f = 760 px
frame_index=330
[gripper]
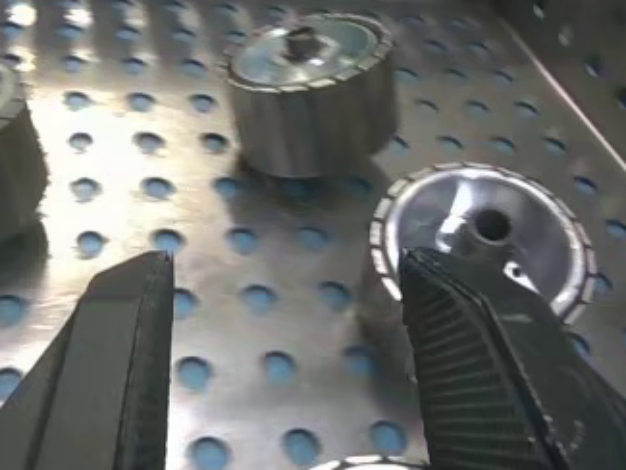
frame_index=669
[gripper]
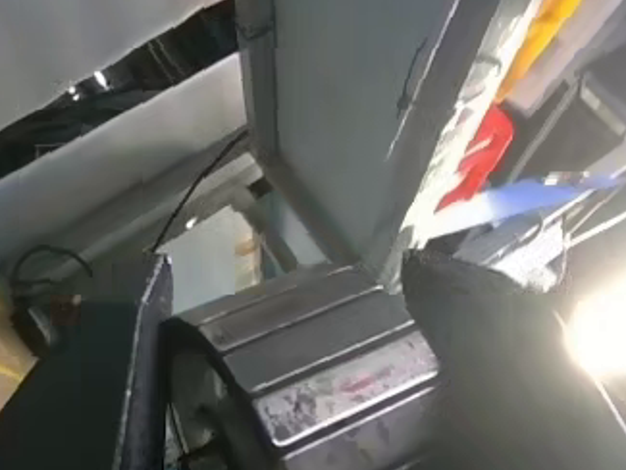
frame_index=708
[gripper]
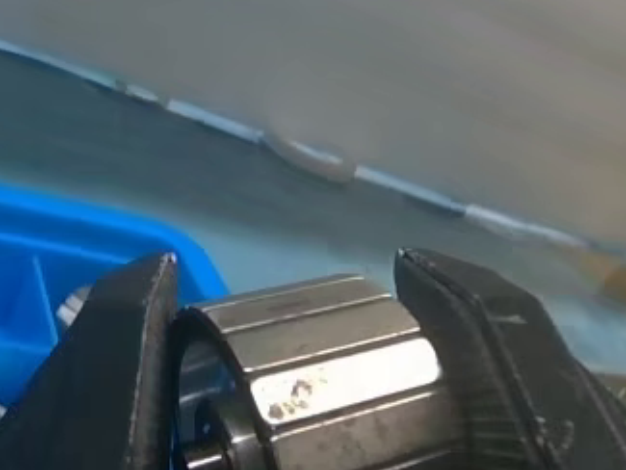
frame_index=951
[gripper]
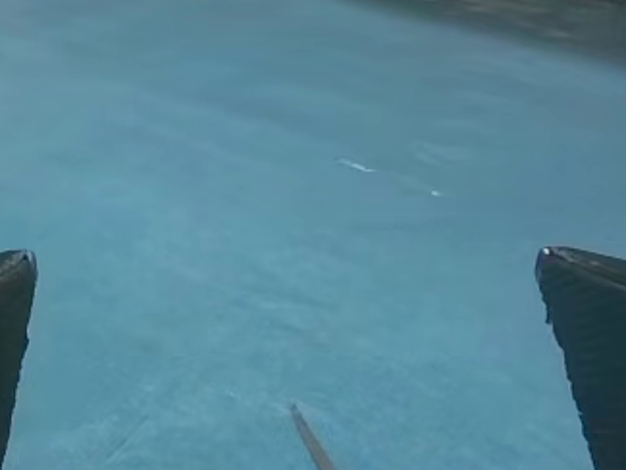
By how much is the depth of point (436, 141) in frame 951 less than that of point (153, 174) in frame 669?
716 mm.
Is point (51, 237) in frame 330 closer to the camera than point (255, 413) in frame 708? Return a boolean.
False
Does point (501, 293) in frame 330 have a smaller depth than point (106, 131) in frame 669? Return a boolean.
True
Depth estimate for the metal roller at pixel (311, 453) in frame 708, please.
About 69 mm.
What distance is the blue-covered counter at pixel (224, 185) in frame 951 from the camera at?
About 288 mm.
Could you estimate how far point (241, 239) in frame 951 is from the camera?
About 262 mm.
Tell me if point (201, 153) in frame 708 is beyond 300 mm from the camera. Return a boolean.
True
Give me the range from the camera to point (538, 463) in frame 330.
About 70 mm.
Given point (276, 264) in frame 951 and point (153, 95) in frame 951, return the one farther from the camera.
Point (153, 95) in frame 951.
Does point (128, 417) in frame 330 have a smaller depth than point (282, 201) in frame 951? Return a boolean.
True
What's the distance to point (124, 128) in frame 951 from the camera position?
About 316 mm.
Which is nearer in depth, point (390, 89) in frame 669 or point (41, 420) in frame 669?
Point (41, 420) in frame 669.
